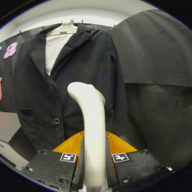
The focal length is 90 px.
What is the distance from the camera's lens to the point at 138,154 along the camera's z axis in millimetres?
56

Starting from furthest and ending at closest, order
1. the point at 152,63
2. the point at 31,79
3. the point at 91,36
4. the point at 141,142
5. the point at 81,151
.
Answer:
the point at 141,142 → the point at 152,63 → the point at 91,36 → the point at 31,79 → the point at 81,151

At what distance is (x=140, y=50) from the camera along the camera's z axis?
43.6cm

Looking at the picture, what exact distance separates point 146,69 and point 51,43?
20.16 inches

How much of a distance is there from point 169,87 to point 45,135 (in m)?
0.61

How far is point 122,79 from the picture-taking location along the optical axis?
1.052 feet

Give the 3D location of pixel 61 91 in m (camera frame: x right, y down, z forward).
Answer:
(-0.107, -0.016, 0.255)

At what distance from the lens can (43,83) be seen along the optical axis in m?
0.23

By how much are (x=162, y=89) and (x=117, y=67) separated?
0.979 ft

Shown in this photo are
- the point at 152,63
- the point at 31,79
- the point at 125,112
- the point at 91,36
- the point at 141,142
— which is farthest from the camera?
the point at 141,142

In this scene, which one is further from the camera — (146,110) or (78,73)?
(146,110)

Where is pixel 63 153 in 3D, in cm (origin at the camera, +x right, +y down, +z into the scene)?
(-3.2, 6.6, 6.2)

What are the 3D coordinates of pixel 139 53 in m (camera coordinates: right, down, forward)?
(0.290, -0.333, 0.450)

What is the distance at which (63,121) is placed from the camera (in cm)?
26.1

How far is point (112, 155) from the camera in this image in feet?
0.21

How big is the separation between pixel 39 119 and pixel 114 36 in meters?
0.98

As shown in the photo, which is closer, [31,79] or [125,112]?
[31,79]

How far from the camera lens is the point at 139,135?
0.55m

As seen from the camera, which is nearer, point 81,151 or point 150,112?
point 81,151

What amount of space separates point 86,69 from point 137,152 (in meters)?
0.27

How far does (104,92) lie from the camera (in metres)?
0.28

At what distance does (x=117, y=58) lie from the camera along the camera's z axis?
12.09 inches

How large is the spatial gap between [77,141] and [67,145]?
1.6 cm
